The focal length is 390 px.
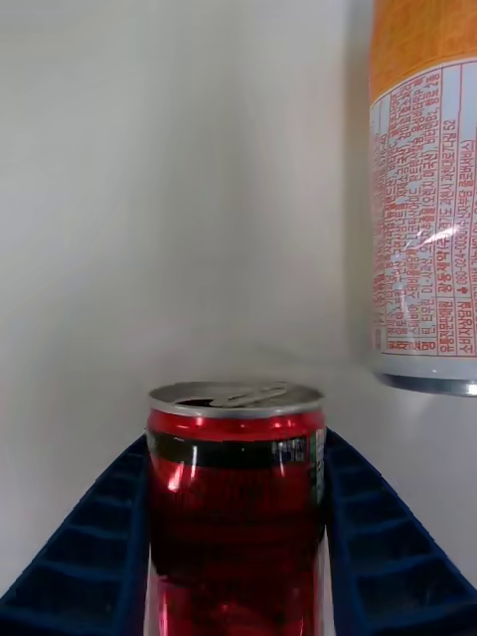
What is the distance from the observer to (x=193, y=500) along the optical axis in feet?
0.330

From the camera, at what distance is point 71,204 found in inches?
5.69

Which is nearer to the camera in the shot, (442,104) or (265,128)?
(442,104)

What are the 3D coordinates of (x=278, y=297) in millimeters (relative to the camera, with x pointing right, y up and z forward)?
(16, 8, 146)

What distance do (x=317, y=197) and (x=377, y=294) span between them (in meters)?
0.050

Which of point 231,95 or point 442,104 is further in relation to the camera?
point 231,95

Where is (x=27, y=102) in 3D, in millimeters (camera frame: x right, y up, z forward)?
(-79, 81, 145)

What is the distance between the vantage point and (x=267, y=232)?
0.481 ft

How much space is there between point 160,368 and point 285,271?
0.059m

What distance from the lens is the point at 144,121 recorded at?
14.6cm

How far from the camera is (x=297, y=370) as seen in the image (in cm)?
14.6

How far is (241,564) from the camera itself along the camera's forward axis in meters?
0.097

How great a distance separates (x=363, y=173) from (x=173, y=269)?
0.266 feet

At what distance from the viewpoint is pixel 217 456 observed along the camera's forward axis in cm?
10.0

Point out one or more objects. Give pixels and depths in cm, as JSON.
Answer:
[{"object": "orange-topped can", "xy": [426, 200], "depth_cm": 10.5}, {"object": "red can", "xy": [238, 497], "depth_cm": 9.9}]

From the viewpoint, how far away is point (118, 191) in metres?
0.145

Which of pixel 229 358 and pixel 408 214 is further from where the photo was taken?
pixel 229 358
